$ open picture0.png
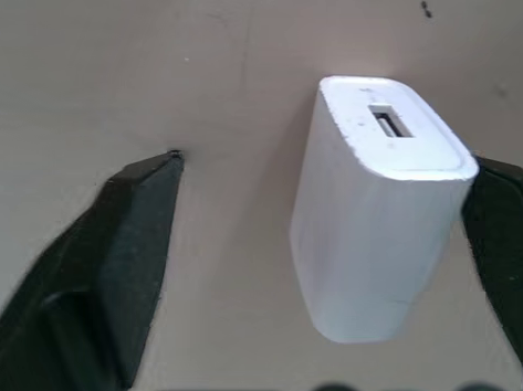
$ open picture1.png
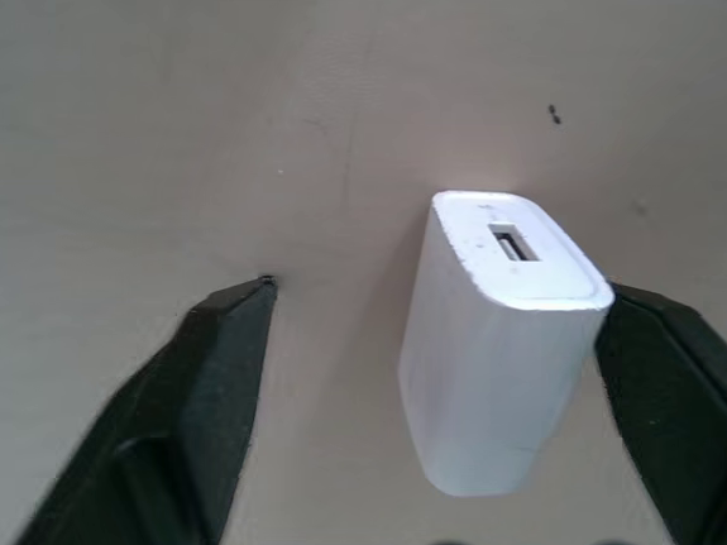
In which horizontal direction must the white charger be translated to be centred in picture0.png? left
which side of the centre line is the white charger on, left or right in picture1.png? right
